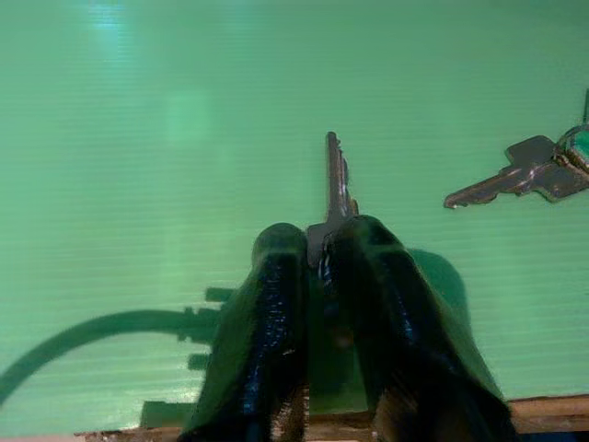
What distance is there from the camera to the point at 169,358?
0.100 meters

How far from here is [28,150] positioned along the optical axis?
0.129 metres

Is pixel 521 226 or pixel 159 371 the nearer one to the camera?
pixel 159 371

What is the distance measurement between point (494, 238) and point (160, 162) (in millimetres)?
114

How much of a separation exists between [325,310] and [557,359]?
0.214 feet

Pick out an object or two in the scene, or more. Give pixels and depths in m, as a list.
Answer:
- single key [338, 184]: 0.123 m

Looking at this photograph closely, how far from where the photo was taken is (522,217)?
0.406 feet

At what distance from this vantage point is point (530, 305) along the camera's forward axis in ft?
0.364

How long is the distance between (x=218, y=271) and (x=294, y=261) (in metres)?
0.040

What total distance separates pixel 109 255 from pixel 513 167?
0.448 feet

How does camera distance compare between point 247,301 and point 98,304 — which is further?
point 98,304

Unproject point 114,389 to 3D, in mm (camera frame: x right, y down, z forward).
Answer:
(-47, 44, 97)

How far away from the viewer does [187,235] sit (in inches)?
4.59

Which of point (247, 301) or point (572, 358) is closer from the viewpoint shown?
point (247, 301)

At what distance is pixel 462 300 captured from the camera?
11.2cm

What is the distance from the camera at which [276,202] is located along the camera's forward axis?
0.397ft

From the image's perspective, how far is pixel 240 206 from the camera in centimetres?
12.1

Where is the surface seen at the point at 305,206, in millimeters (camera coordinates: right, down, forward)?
(3, -4, 121)
